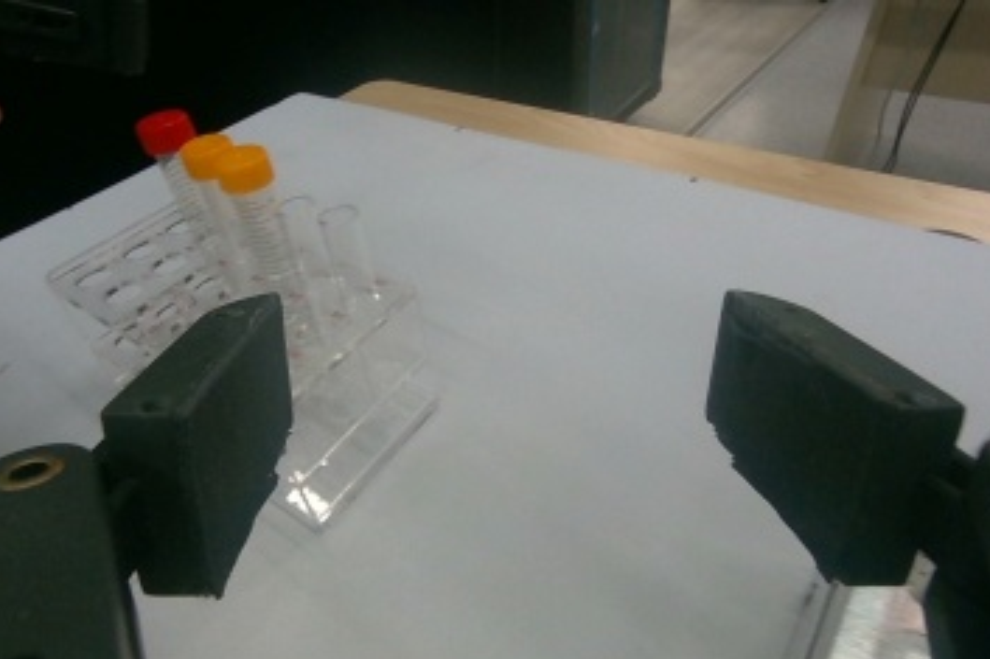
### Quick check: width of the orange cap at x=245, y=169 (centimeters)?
2.0 centimeters

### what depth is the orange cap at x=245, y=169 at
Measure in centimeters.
22.6 centimeters

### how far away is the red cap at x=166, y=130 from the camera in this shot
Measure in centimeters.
24.6 centimeters

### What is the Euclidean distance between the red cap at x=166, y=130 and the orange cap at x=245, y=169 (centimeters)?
4.9 centimeters

